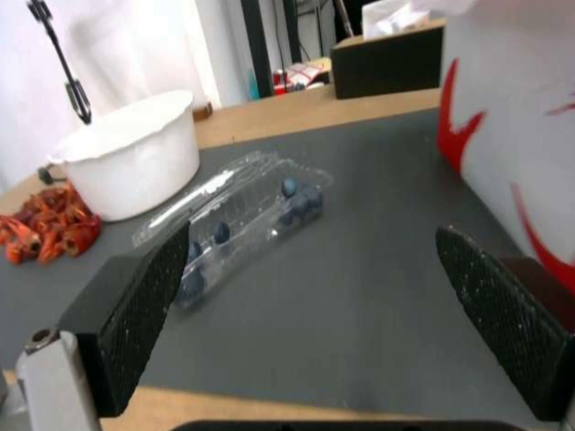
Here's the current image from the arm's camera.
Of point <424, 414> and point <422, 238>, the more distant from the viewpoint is point <422, 238>.
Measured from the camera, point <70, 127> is 93 centimeters away.
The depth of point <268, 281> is 29 centimeters.
